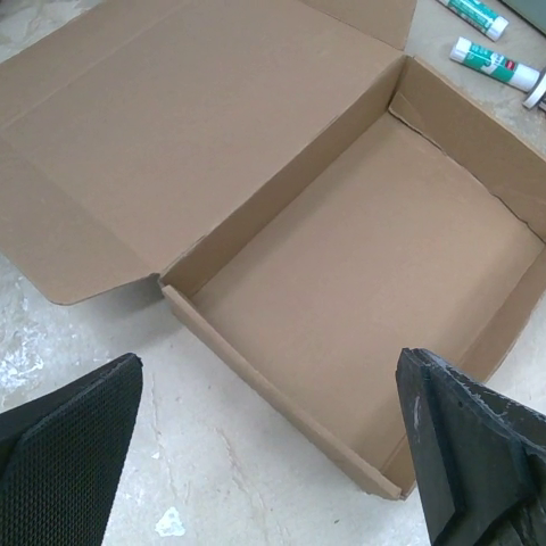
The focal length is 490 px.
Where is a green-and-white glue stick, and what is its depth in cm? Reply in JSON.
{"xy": [511, 73], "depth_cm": 44.7}
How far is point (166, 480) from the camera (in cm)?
30.8
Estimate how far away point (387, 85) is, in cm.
38.6
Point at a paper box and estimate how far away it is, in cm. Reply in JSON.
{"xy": [230, 150], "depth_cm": 33.3}
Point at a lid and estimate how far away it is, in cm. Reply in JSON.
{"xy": [152, 110], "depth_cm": 35.2}
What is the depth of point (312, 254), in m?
0.372
